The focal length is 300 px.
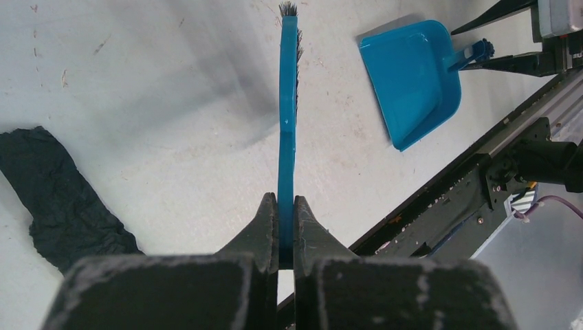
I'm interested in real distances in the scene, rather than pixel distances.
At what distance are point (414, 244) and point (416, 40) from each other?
0.813ft

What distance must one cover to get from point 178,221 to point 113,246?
0.155ft

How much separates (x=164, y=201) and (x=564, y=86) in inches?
27.34

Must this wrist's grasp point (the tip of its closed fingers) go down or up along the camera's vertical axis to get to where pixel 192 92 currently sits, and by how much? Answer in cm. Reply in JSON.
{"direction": "up", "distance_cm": 7.6}

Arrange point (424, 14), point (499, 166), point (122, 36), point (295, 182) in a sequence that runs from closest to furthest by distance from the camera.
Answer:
point (122, 36) < point (295, 182) < point (424, 14) < point (499, 166)

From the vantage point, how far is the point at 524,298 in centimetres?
52.4

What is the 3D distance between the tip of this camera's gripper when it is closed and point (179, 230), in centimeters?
12.9

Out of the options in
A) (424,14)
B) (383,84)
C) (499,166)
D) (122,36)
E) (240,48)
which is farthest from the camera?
(499,166)

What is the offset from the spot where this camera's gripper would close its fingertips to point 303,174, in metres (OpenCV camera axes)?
(0.012, -0.010, 0.138)

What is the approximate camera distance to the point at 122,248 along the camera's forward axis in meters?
0.213

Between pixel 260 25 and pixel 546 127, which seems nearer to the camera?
pixel 260 25

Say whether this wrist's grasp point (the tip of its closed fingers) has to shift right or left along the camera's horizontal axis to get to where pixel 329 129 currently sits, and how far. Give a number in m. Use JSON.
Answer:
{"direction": "right", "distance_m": 0.038}

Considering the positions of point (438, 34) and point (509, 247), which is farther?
point (509, 247)

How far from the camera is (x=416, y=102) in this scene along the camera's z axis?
35.4 centimetres

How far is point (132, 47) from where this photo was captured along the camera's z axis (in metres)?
0.210

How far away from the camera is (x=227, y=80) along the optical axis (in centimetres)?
24.5

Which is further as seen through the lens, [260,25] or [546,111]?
[546,111]

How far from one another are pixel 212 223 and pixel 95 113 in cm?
11.8

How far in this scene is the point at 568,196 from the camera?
1.895 ft

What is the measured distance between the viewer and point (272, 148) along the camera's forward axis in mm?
270

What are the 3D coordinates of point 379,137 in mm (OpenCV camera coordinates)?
(97, -33, 332)

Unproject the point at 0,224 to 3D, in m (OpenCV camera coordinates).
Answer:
(-0.183, 0.036, 0.184)

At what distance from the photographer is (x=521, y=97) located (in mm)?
474

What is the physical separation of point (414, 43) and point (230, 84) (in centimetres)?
22.8

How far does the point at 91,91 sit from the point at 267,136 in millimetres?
135

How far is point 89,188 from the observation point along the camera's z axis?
20.0 centimetres

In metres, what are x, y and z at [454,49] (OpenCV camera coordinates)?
(0.210, -0.152, 0.381)
